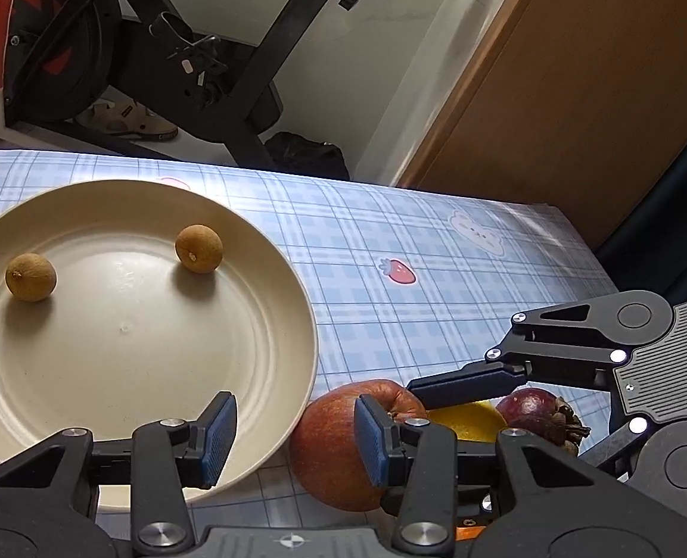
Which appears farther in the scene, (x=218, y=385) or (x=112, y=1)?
(x=112, y=1)

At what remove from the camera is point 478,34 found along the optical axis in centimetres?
56.3

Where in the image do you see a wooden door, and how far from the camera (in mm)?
(600, 61), 434 mm

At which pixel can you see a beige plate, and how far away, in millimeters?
(22, 401), 158 millimeters

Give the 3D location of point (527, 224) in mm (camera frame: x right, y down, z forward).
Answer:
(223, -66, 504)

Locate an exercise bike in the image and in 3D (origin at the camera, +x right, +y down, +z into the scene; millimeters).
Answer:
(159, 31), at (-278, -397, 581)

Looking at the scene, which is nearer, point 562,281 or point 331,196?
point 331,196

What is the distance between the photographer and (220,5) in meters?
0.964

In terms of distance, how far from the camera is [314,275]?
29.9 centimetres

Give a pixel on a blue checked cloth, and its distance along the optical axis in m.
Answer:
[422, 276], 0.347 m

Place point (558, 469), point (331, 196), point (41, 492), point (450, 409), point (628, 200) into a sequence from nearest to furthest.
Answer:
point (41, 492)
point (558, 469)
point (450, 409)
point (331, 196)
point (628, 200)

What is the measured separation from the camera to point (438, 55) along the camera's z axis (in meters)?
0.759

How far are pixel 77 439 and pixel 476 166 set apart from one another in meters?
0.572

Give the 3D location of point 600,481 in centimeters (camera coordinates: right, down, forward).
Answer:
(5.1, 3.8, 6.9)

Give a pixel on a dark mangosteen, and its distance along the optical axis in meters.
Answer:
[538,410], 0.231 meters

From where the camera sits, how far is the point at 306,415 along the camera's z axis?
0.192m

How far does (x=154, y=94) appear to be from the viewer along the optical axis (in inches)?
34.45

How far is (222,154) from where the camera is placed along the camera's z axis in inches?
43.15

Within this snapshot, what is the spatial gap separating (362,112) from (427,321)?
3.199 ft

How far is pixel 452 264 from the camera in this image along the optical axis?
374mm

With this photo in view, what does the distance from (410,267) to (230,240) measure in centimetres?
14.8

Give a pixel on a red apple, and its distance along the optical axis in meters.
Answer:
(332,448), 0.177 meters

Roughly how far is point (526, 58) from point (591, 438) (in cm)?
41.6
